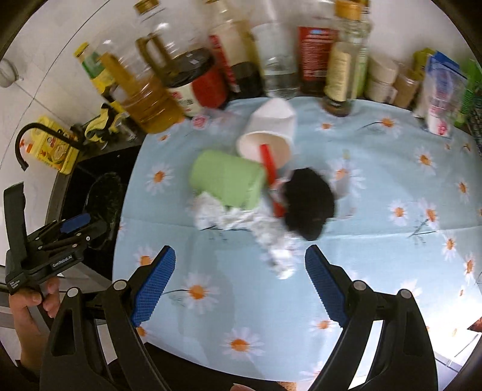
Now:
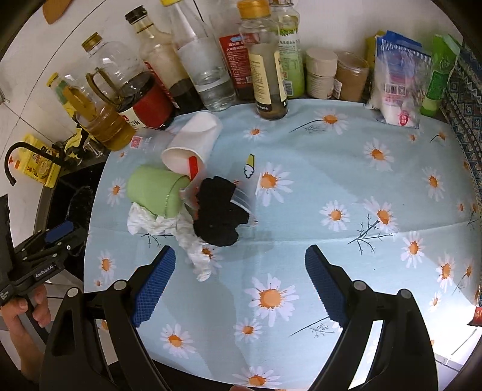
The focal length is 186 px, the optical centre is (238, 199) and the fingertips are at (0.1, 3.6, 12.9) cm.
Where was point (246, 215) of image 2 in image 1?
[332, 209]
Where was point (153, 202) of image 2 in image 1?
[231, 192]
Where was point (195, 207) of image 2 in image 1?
[282, 199]
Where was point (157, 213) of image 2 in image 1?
[232, 205]
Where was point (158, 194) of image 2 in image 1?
[238, 183]
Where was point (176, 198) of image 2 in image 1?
[258, 188]
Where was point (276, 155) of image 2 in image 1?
[348, 152]
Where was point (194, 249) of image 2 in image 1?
[280, 245]
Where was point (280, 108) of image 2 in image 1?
[347, 106]
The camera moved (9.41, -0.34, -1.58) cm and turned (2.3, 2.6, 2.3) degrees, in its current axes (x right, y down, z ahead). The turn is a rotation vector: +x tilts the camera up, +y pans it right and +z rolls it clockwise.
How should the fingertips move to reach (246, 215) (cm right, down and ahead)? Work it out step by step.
Same point in image 1: (332, 209)
Lens distortion: too large to triangulate
Estimated depth ≈ 21.0 cm
Right of the camera = (x − centre x) × depth / focal length = (246 − 238) × 21.0 / 186 = 0.9 cm
Down from the camera = (y − centre y) × depth / focal length = (215 − 199) × 21.0 / 186 = 1.8 cm
Offset = (right, down, depth) − fingertips = (0.9, 1.8, 21.0) − (0.1, 3.6, 12.9) = (0.8, -1.8, 8.1) cm
Between the fingers? no
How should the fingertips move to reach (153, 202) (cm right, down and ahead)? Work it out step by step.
Same point in image 1: (231, 192)
Lens distortion: too large to triangulate
Estimated depth ≈ 22.9 cm
Right of the camera ≈ -11.3 cm
Down from the camera ≈ 0.4 cm
Offset = (right, down, depth) − fingertips = (-11.3, 0.4, 22.9) − (0.1, 3.6, 12.9) = (-11.4, -3.2, 10.0) cm
Between the fingers? no
